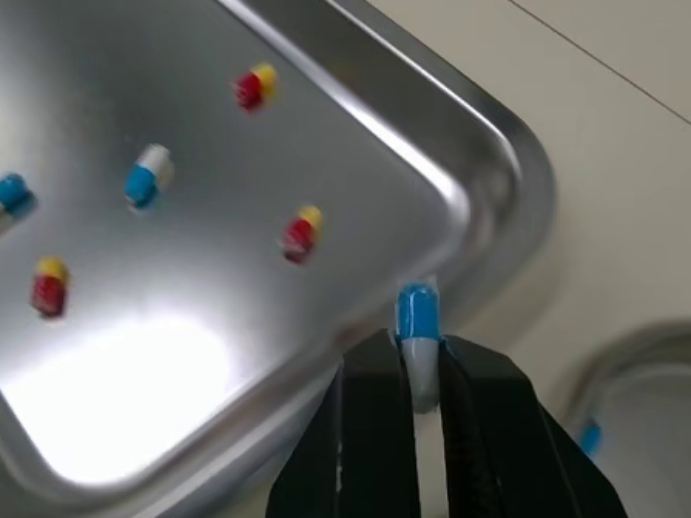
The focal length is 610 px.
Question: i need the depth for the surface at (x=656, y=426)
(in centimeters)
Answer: 17.3cm

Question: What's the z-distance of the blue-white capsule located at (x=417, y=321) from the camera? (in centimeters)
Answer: 10.1cm

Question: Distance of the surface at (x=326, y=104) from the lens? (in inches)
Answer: 10.0in

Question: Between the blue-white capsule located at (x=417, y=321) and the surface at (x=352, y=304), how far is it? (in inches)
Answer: 4.0in

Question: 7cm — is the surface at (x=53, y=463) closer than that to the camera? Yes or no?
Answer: no

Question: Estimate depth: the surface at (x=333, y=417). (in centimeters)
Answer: 7.2cm

